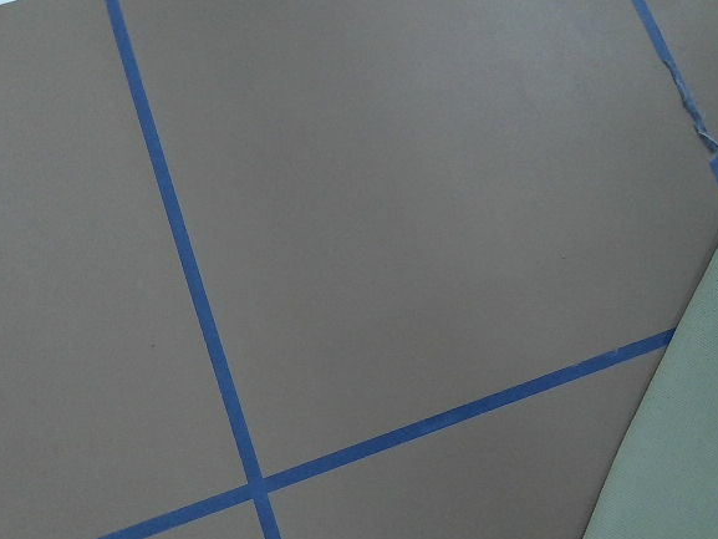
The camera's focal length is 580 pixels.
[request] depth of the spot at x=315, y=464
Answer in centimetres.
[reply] 38.6 centimetres, roughly.
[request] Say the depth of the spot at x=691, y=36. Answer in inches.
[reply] About 18.3 inches.
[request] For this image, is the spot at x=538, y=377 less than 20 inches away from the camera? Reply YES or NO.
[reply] YES
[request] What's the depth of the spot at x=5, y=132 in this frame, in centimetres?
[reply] Its depth is about 42.1 centimetres.
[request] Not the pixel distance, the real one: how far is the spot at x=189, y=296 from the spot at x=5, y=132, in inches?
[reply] I'd say 7.1 inches.
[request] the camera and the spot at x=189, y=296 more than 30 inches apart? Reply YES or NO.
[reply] NO
